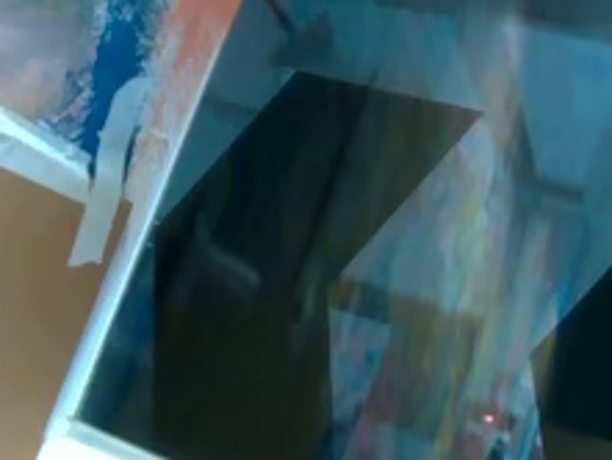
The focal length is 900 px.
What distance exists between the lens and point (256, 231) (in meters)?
0.924

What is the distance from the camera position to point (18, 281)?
790 mm

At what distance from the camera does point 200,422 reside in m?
0.888

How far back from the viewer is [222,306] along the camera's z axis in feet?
3.000

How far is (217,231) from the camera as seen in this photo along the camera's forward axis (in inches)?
36.88

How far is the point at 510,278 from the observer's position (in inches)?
32.86

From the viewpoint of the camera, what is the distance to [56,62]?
0.760 meters

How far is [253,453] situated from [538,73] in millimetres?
458

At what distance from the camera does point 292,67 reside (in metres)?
0.957

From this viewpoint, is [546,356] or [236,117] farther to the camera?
[236,117]

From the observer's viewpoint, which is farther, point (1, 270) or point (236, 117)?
point (236, 117)

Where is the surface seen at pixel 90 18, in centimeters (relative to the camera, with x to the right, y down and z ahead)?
(-19.1, -18.7, 78.2)

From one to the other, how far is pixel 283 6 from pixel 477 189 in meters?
0.300

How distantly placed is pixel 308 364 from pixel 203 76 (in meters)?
0.332

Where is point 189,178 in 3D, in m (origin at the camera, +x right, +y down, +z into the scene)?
(-0.125, -0.055, 0.961)

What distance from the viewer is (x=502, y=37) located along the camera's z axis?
0.896 meters

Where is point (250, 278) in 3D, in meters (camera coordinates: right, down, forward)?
(-0.057, 0.048, 0.913)

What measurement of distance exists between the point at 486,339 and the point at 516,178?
155 mm

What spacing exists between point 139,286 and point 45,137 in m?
0.228

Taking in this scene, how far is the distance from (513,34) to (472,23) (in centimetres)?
4.4
